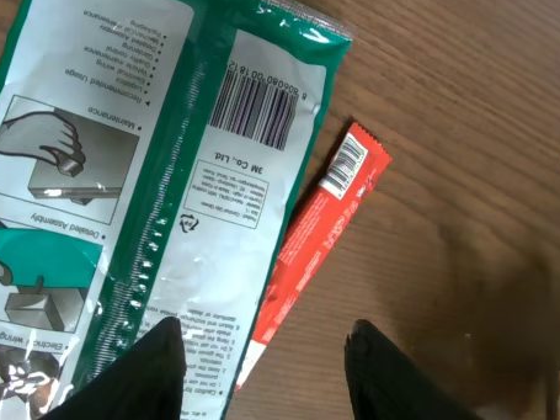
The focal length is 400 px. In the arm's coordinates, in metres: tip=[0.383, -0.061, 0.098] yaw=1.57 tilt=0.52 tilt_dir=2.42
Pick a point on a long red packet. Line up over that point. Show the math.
Long red packet: at (362, 160)
Spot straight below the gripper: (188, 260)
Gap right in the picture: about 0.094 m
Gap up in the picture: about 0.046 m
Picture right, in the arm's axes = (cos(yaw), sin(yaw)) = (cos(1.57), sin(1.57)) = (0.001, 1.000)
Picture up, in the arm's axes = (-sin(yaw), cos(yaw)) = (-1.000, 0.001)
Move = gap right * picture right + gap up * picture up = 0.094 * (0.001, 1.000) + 0.046 * (-1.000, 0.001) = (-0.046, 0.094) m
New position = tip + move = (0.383, -0.061) + (-0.046, 0.094) = (0.337, 0.033) m
Distance to move = sqrt((-0.046)^2 + 0.094^2) = 0.105 m
Lined up before the move (within 0.02 m)? 0.105 >= 0.02, so no
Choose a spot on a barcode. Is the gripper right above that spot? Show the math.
Barcode: at (255, 106)
Spot straight below the gripper: (188, 260)
Gap right in the picture: about 0.030 m
Gap up in the picture: about 0.069 m
Picture right, in the arm's axes = (cos(yaw), sin(yaw)) = (cos(1.57), sin(1.57)) = (0.001, 1.000)
Picture up, in the arm's axes = (-sin(yaw), cos(yaw)) = (-1.000, 0.001)
Move = gap right * picture right + gap up * picture up = 0.030 * (0.001, 1.000) + 0.069 * (-1.000, 0.001) = (-0.069, 0.030) m
New position = tip + move = (0.383, -0.061) + (-0.069, 0.030) = (0.314, -0.031) m
Distance to move = sqrt((-0.069)^2 + 0.030^2) = 0.075 m
Lined up (within 0.02 m)? 0.075 >= 0.02, so no
